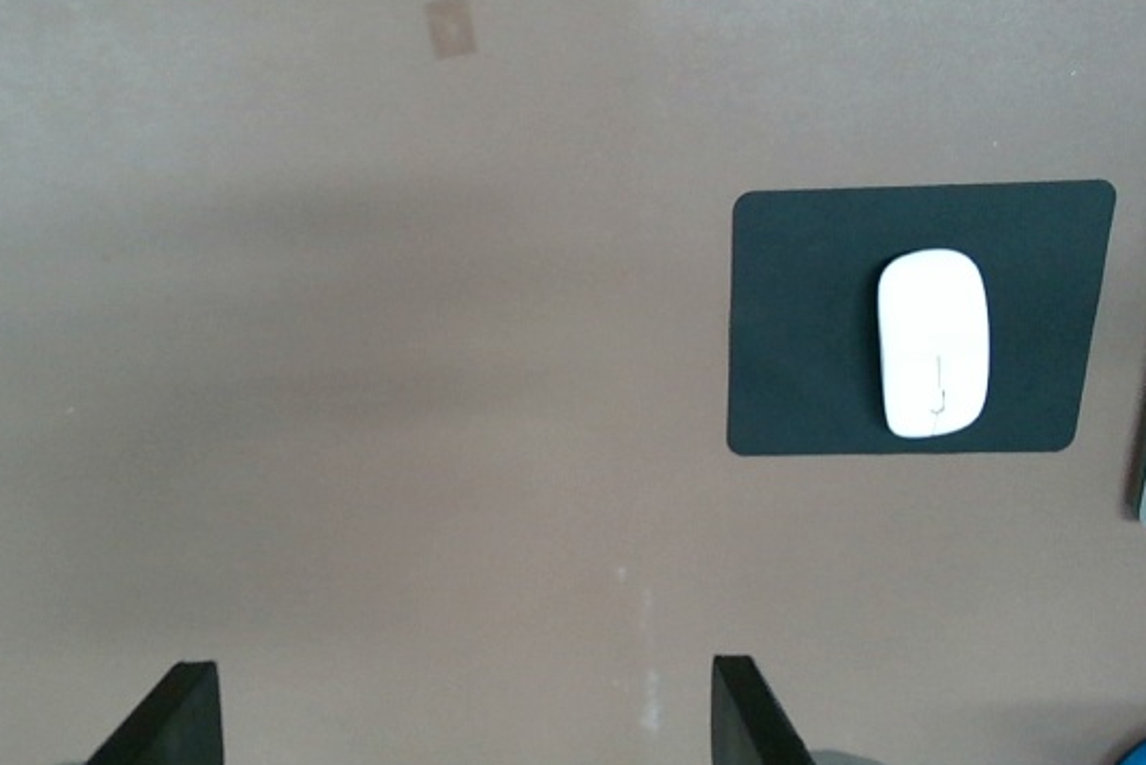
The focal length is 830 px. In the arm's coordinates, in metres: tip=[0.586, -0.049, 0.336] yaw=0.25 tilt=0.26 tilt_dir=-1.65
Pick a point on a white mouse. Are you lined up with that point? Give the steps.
White mouse: at (932, 296)
Spot straight below the gripper: (554, 270)
Error right in the image ≈ 0.211 m
Error up in the image ≈ -0.010 m
Image right, in the arm's axes = (cos(yaw), sin(yaw)) = (cos(0.25), sin(0.25)) = (0.969, 0.247)
Image up, in the arm's axes = (-sin(yaw), cos(yaw)) = (-0.247, 0.969)
Move = error right × image right + error up × image up = 0.211 × (0.969, 0.247) + (-0.010) × (-0.247, 0.969) = (0.207, 0.042) m
Goal = tip + move = (0.586, -0.049) + (0.207, 0.042) = (0.793, -0.007) m
Length of the move = √(0.207² + 0.042²) = 0.211 m
Lined up (within 0.02 m)? 0.211 ≥ 0.02, so no
